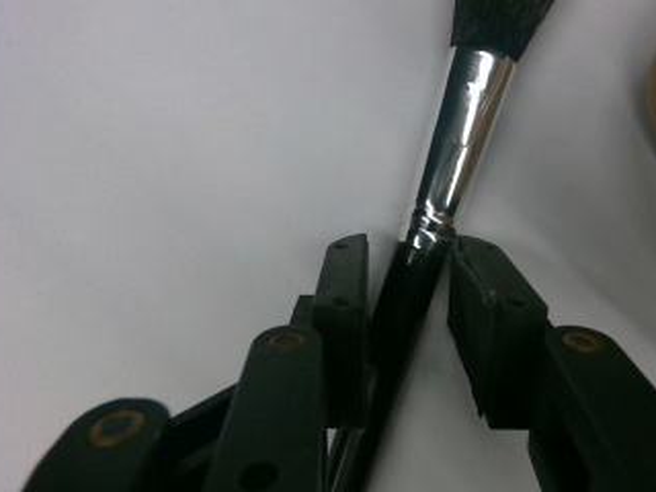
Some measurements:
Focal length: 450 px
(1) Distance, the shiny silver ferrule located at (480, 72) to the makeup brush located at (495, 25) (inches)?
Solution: 0.3 in
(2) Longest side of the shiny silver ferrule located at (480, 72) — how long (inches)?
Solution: 1.5 in
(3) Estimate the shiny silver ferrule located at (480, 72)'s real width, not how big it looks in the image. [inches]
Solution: 0.4 in
